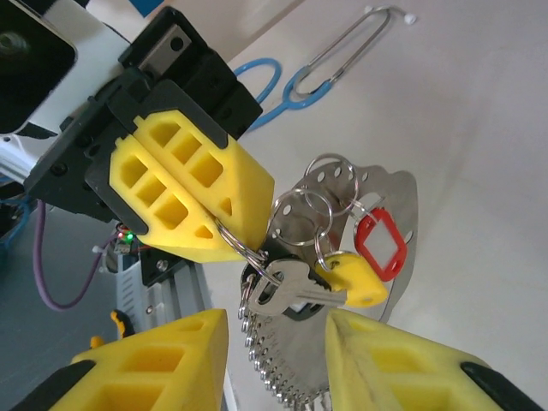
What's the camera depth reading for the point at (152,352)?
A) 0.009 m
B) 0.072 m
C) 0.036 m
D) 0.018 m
B
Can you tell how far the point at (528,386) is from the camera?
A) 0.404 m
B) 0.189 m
B
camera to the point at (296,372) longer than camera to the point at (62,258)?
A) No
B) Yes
A
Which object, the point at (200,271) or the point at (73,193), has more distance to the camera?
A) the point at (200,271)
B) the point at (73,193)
A
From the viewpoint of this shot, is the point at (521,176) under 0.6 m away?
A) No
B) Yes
B
